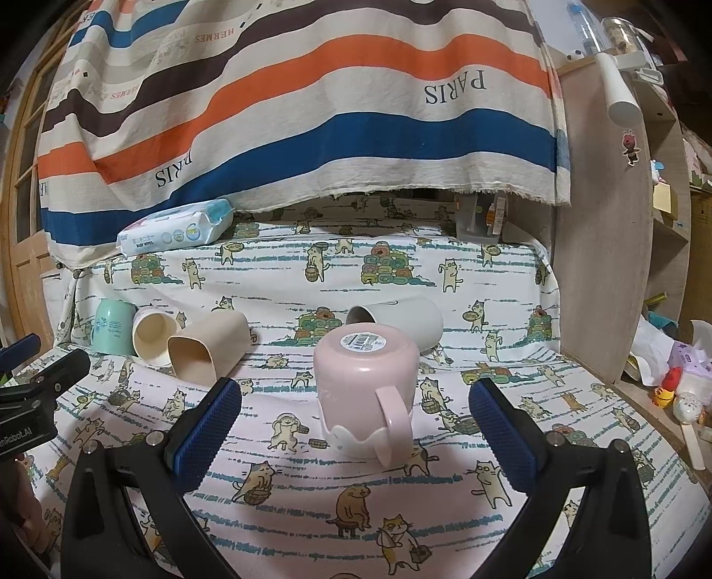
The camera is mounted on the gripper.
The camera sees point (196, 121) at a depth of 35.5 cm.
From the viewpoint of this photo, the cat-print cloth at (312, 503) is 15.0 cm away.
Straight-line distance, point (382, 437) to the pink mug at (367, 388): 4.6 cm.
